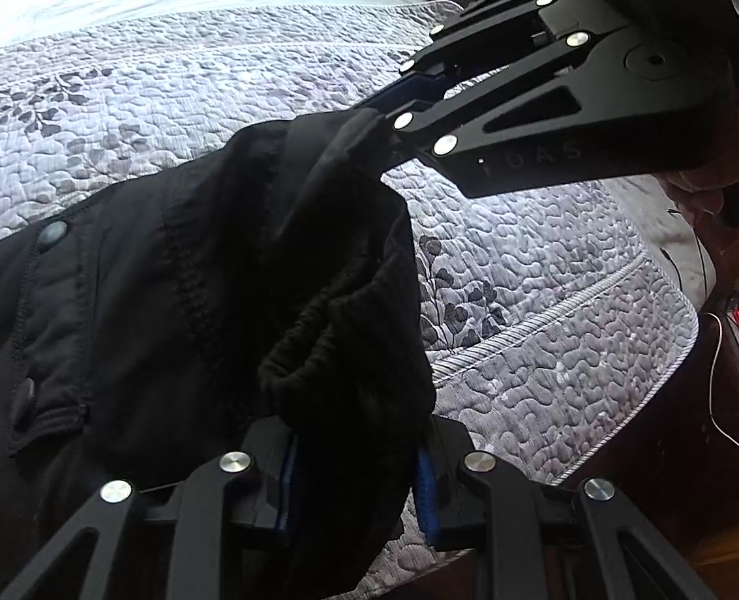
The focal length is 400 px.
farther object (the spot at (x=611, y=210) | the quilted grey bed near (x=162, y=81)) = the spot at (x=611, y=210)
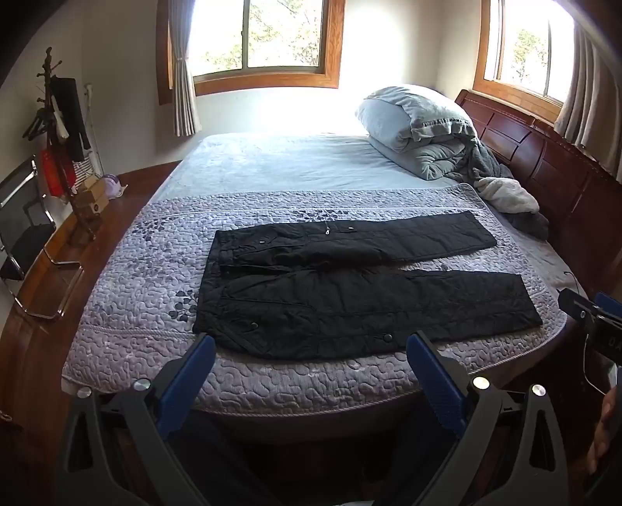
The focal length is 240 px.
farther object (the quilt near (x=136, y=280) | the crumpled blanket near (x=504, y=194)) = the crumpled blanket
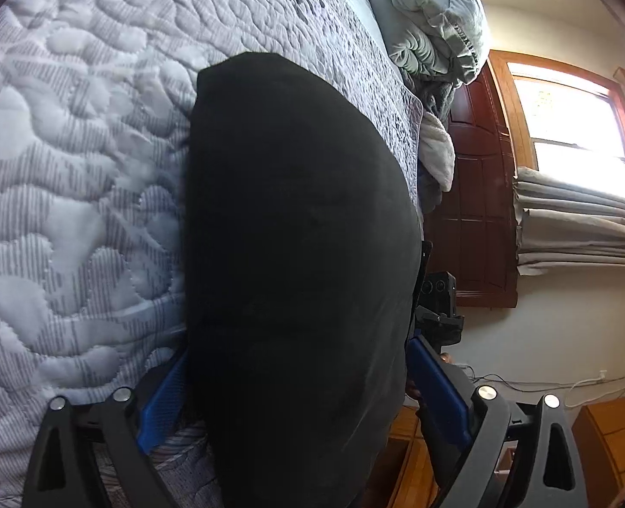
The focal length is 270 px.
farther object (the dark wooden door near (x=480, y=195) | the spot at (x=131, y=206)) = the dark wooden door near (x=480, y=195)
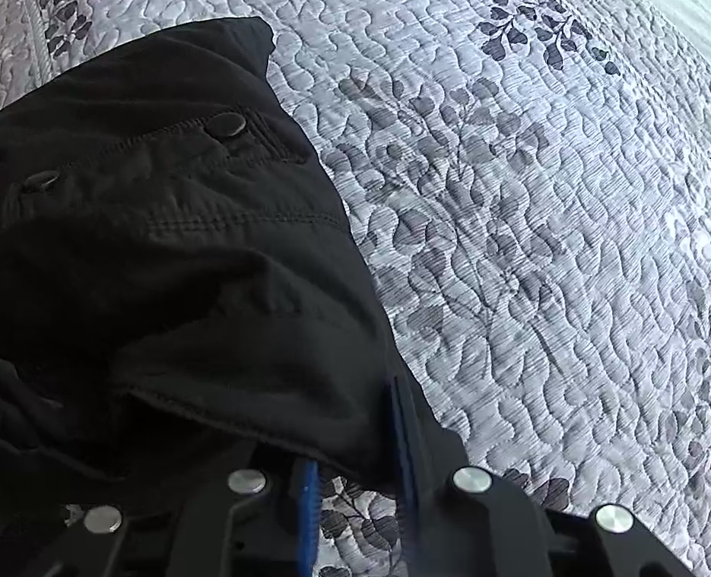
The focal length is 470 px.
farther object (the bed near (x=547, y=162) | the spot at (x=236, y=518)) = the bed near (x=547, y=162)
